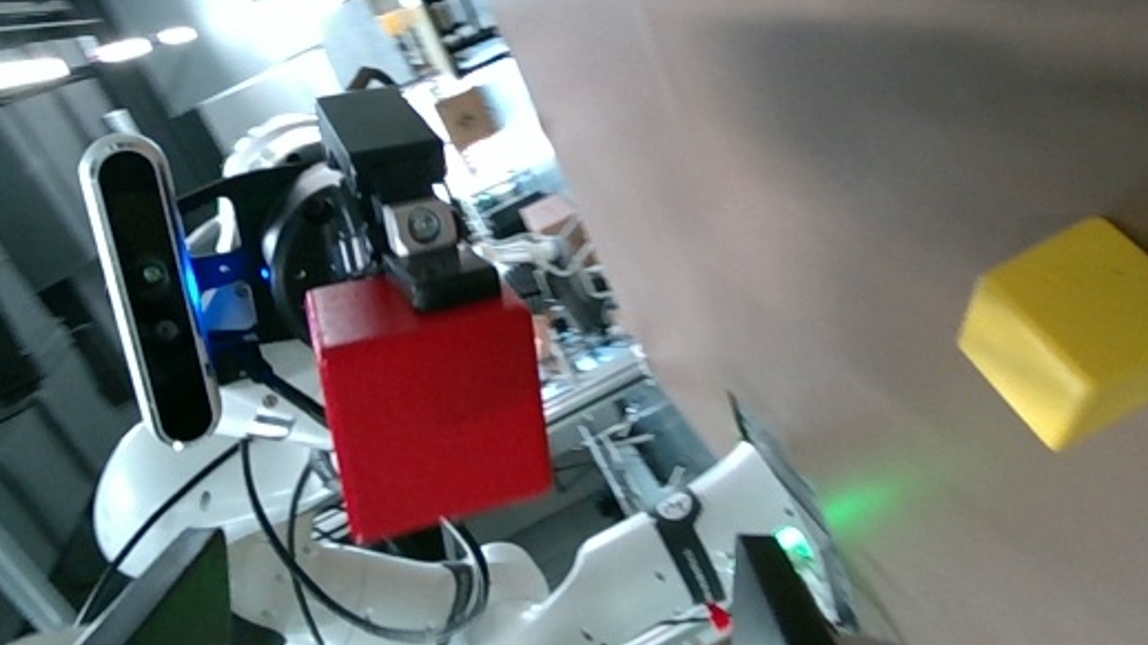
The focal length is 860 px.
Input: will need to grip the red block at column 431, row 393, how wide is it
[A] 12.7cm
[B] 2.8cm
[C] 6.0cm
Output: [C] 6.0cm
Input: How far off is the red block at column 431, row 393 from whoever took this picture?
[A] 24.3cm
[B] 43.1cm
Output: [A] 24.3cm
